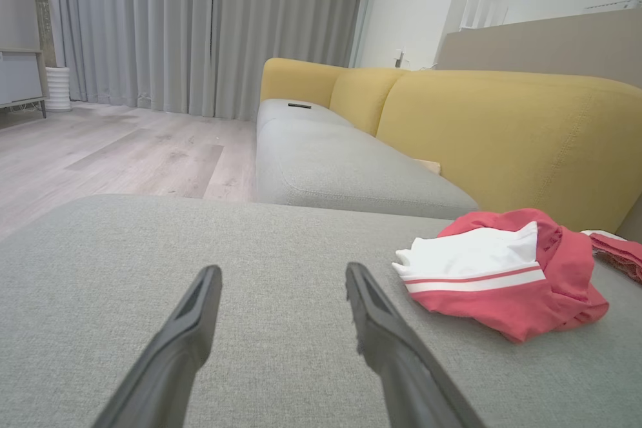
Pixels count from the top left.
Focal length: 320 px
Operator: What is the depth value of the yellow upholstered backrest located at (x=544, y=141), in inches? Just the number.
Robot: 28.0
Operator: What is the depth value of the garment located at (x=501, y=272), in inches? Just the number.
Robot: 11.3
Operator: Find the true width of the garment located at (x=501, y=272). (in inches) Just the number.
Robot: 6.9
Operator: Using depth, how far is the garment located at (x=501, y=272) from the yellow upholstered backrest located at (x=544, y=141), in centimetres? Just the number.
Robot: 64.7
